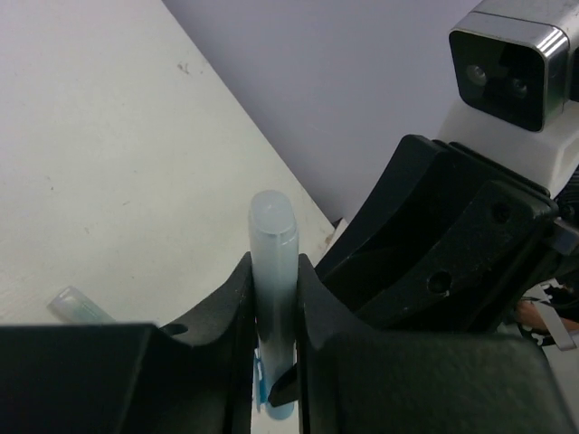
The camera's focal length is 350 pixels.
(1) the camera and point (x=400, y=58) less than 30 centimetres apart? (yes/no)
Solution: no
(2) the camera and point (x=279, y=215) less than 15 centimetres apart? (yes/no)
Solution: yes
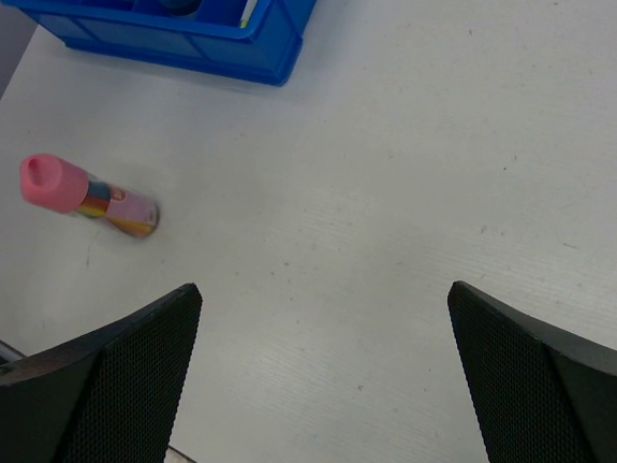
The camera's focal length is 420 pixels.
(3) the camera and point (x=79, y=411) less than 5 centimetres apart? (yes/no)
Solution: no
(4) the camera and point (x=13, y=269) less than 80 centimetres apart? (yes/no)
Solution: yes
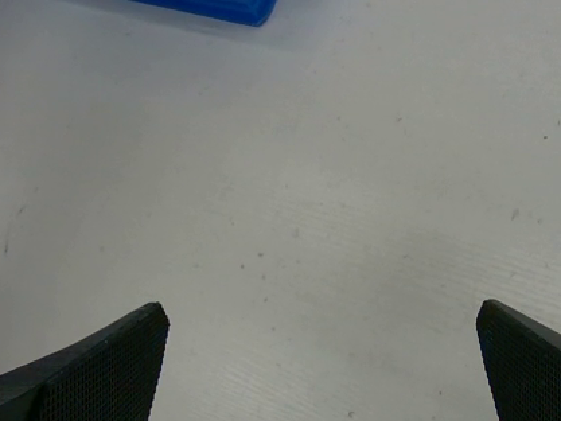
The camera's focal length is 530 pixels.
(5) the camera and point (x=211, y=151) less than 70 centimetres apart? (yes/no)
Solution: yes
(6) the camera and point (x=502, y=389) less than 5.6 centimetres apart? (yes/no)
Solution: no
